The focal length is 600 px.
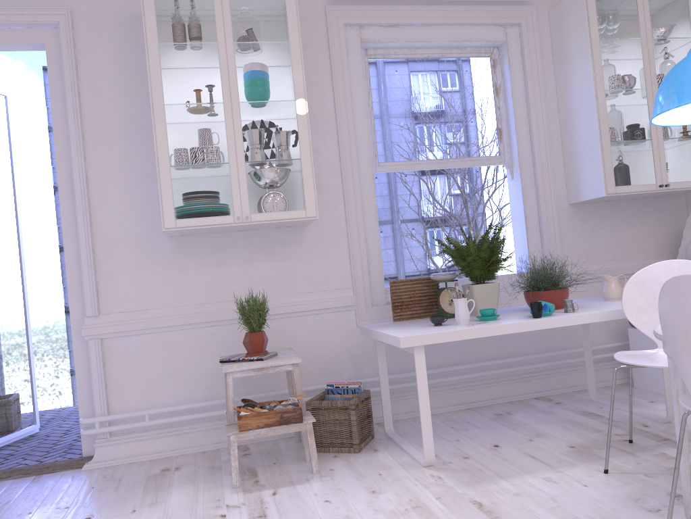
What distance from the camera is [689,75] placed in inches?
84.5

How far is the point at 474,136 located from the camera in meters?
4.08

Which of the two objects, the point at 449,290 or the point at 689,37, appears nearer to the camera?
the point at 449,290

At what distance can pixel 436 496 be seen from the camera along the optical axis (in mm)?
2417

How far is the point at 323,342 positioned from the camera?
3.64m

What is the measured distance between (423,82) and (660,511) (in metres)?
2.88

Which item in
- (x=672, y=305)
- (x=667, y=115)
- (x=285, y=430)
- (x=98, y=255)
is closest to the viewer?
(x=672, y=305)

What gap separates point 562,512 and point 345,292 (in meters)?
1.86

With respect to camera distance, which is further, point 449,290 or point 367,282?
point 367,282

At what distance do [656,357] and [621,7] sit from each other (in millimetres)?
2315

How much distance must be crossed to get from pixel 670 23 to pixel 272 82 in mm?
2599

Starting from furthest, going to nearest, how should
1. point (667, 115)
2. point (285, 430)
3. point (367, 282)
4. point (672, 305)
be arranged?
point (367, 282) → point (285, 430) → point (667, 115) → point (672, 305)

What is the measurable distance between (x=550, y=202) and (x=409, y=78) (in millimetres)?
1255

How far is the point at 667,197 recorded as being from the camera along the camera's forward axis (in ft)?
13.9

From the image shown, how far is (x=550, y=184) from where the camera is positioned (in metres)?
4.02

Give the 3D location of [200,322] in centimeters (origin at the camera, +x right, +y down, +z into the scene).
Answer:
(-84, 37, 347)

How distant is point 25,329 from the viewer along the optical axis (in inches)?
165

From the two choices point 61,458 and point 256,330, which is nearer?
point 256,330

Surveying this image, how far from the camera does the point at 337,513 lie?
235 centimetres

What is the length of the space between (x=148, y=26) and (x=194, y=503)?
7.70ft

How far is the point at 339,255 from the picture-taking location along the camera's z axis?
3686 mm

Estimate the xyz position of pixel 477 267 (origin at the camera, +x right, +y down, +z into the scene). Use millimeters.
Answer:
(711, 42, 3225)

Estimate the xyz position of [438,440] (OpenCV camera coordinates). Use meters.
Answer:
(0.49, 0.95, 3.15)
